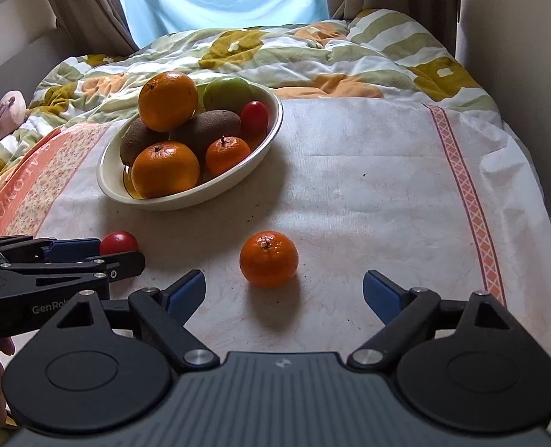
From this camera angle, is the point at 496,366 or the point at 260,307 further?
the point at 260,307

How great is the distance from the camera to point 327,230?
0.210 metres

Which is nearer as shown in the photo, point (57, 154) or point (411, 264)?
point (411, 264)

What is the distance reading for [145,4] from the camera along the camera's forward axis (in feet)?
3.791

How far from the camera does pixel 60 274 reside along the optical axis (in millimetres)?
120

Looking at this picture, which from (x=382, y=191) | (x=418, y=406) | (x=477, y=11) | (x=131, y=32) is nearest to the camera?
(x=418, y=406)

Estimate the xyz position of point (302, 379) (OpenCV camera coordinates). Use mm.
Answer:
(5, 32, 52)

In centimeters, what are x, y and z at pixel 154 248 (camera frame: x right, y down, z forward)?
(-10.0, 2.1, 22.3)

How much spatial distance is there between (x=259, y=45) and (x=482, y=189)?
83.2cm

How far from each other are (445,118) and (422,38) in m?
0.742

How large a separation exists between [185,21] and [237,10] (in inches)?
12.31

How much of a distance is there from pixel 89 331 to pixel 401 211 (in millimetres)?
213

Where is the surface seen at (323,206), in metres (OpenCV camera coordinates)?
(0.038, -0.014, 0.224)

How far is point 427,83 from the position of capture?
0.625 meters

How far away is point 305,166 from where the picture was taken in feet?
0.831

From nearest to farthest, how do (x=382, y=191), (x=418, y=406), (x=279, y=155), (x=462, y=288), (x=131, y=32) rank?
(x=418, y=406), (x=462, y=288), (x=382, y=191), (x=279, y=155), (x=131, y=32)

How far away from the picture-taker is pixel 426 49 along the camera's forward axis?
703 mm

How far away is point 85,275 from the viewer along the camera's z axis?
0.127 meters

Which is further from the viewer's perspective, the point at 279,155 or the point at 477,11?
the point at 477,11

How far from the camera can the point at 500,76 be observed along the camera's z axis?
2.226ft

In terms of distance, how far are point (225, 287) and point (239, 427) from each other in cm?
15.7

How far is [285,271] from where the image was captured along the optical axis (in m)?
0.173

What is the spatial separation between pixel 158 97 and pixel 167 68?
0.885m
